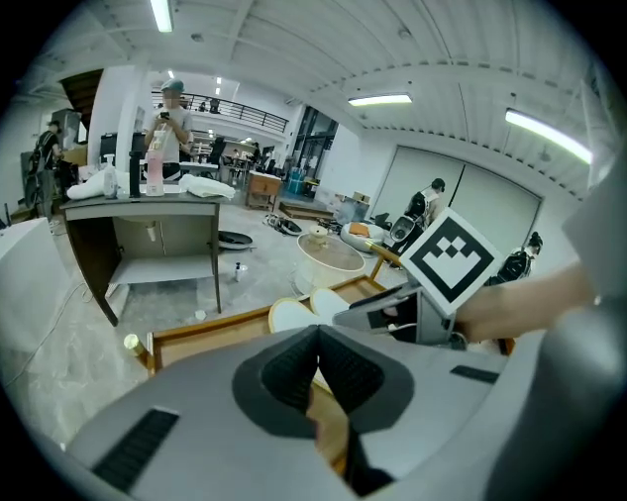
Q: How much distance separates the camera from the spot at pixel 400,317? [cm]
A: 13
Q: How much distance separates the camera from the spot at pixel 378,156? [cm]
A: 339
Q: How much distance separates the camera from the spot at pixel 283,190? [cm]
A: 484
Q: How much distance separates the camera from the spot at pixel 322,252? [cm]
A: 122
